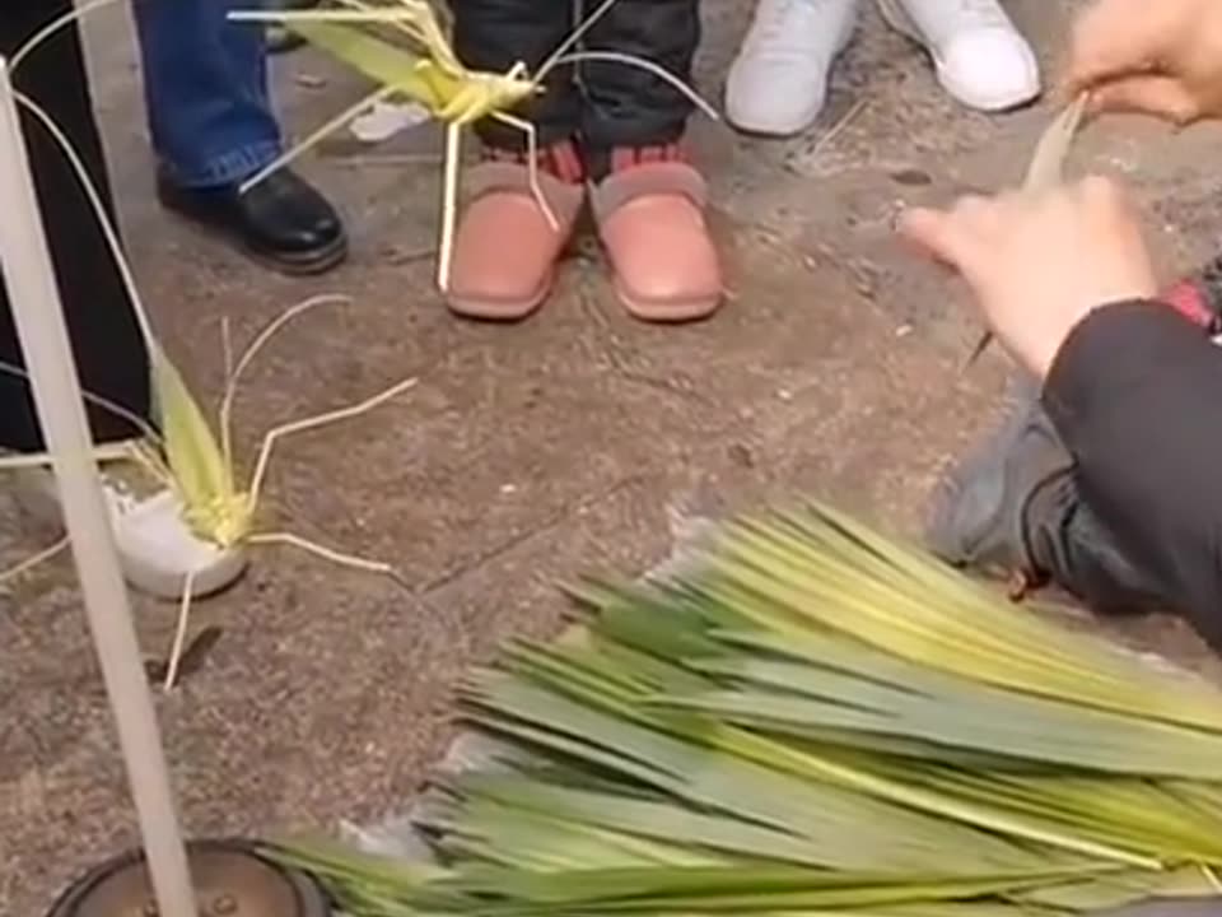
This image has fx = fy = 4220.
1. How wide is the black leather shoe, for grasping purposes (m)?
Around 0.08 m across.
